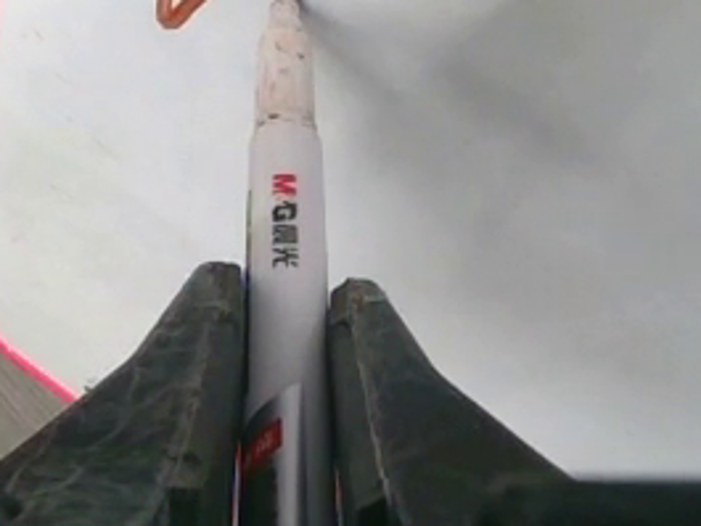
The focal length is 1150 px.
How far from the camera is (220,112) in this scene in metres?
0.212

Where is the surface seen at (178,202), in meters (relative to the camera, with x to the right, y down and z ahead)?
(-0.037, -0.013, 0.246)

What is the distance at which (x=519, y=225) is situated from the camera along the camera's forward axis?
0.194 meters

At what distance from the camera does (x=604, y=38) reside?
15.3 centimetres

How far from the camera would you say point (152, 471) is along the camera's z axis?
0.085 metres

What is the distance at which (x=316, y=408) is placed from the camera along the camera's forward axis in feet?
0.399

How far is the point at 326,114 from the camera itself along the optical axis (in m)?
0.196

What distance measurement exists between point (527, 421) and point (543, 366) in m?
0.022

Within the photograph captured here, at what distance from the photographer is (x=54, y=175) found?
26.6 centimetres

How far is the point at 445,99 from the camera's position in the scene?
0.586 feet

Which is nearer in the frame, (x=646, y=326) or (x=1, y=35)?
(x=646, y=326)

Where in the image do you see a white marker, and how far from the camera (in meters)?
(281,149), 0.148 meters

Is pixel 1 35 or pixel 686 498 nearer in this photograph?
pixel 686 498

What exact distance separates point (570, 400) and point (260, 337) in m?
0.111

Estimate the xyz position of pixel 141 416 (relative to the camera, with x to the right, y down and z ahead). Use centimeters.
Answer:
(-1.7, 1.3, 9.6)

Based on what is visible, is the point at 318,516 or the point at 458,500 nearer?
the point at 458,500

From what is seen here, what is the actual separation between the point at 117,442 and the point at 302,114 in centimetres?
7.2

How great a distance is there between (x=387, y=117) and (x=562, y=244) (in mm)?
36
